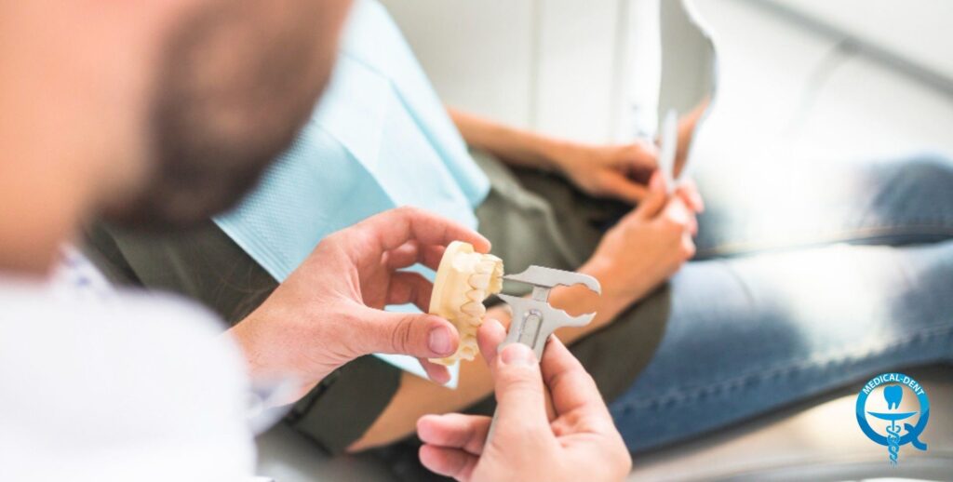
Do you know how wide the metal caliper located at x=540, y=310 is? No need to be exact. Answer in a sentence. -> It's about 5 centimeters across.
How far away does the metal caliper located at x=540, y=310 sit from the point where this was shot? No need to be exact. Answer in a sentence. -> Its depth is about 56 centimeters.
